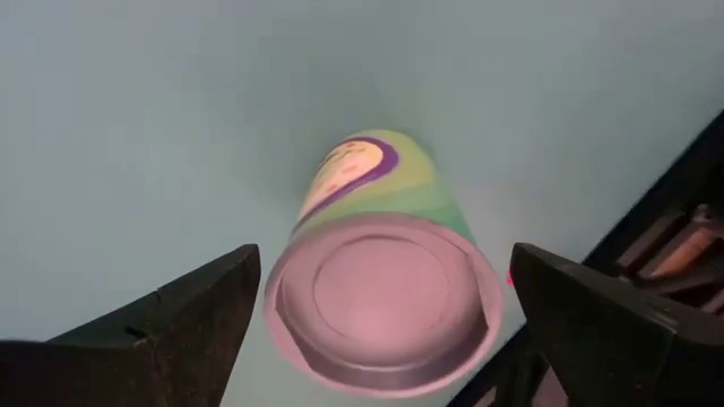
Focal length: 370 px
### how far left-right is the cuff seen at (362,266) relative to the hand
No cuff in view, so I can't say.

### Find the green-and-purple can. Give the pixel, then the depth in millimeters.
(379,287), 104 mm

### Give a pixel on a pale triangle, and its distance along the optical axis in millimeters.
I'd need a view that shows the pale triangle, and this one doesn't.

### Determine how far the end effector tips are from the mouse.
There isn't a mouse in this view.

